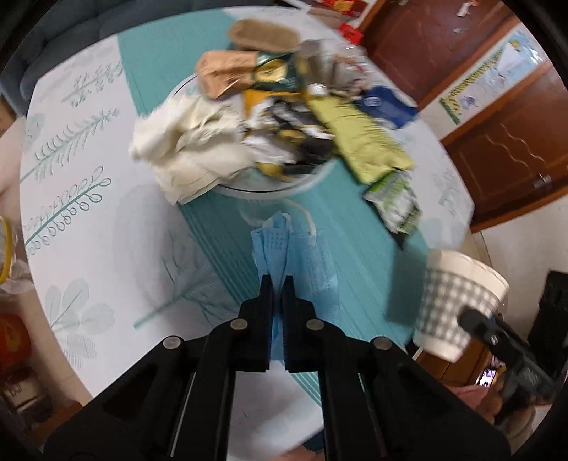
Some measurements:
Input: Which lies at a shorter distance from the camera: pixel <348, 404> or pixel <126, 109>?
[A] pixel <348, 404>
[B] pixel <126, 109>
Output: [A]
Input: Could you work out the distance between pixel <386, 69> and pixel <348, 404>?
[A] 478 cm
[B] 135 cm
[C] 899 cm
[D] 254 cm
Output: [D]
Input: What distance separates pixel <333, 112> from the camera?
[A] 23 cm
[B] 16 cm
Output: [A]
